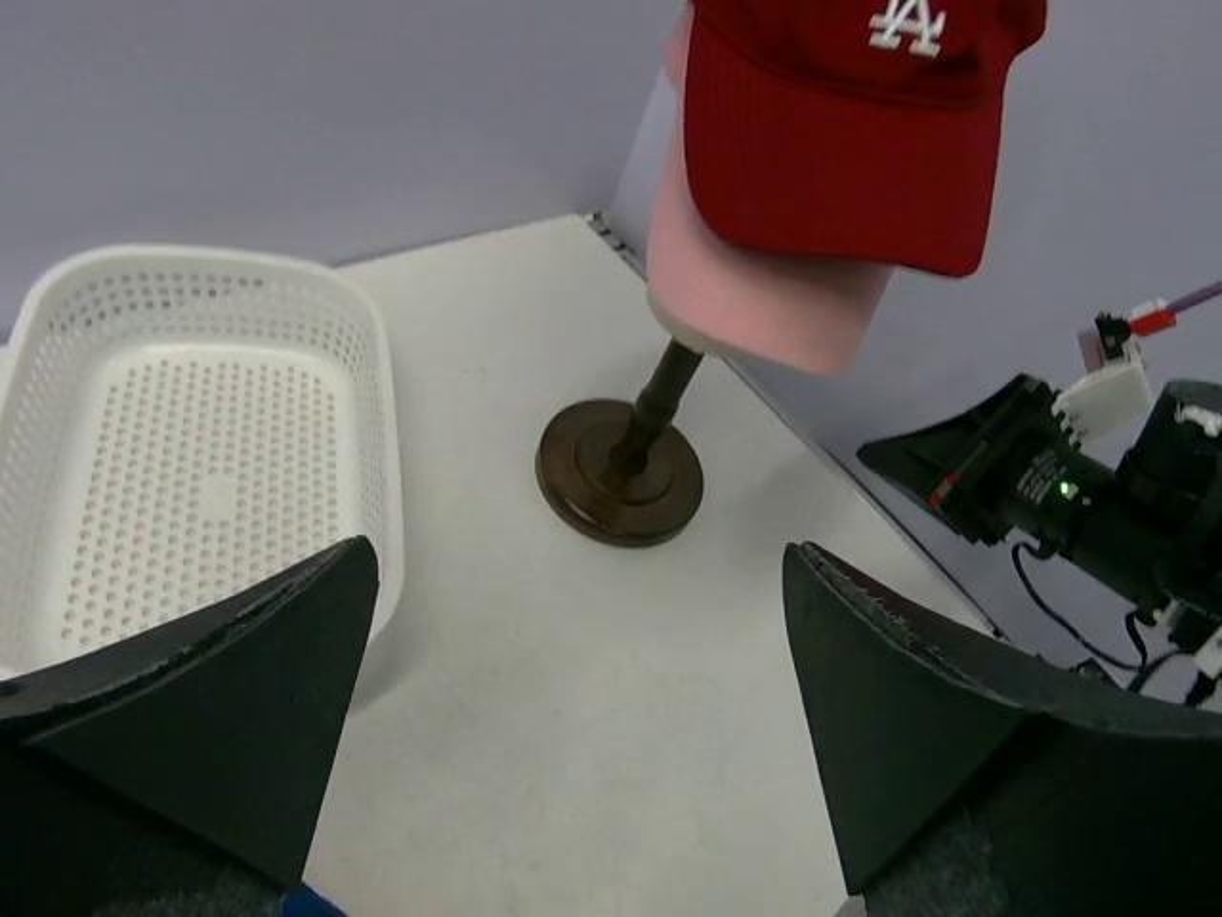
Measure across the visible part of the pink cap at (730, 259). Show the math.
True size ≈ 12.9 cm
Edges: (655, 201), (853, 354)
Apparent size = √((853 - 655)² + (354 - 201)²) = 250 px
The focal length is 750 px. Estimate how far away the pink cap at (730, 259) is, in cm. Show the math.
Distance from the camera = focal length · true size / apparent size = 750 · 12.9 / 250 = 38.7 cm
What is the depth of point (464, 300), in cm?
76.4
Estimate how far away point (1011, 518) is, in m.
0.442
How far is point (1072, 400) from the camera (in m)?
0.442
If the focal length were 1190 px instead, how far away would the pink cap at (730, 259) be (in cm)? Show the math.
Distance from the camera = focal length · true size / apparent size = 1190 · 12.9 / 250 = 61.4 cm
